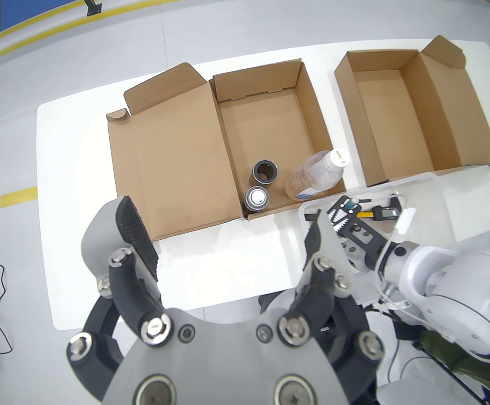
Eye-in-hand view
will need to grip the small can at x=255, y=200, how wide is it 4.5 cm
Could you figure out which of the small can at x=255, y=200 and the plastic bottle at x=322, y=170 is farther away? the small can
